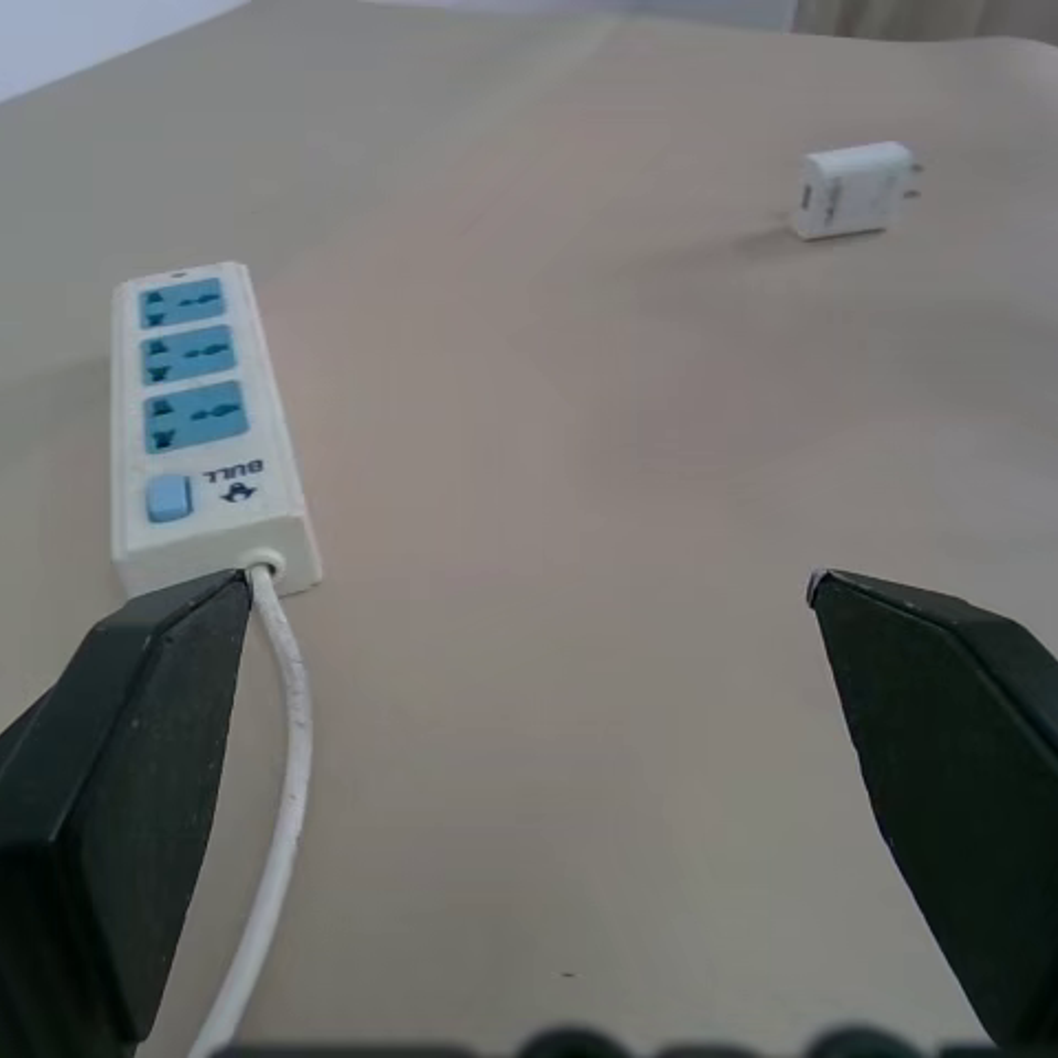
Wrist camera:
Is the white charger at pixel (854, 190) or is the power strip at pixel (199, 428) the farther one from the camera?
the white charger

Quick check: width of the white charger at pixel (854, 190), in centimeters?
5.3 cm

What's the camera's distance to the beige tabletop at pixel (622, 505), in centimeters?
29.3 cm

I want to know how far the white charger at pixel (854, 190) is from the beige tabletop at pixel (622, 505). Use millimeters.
236 mm

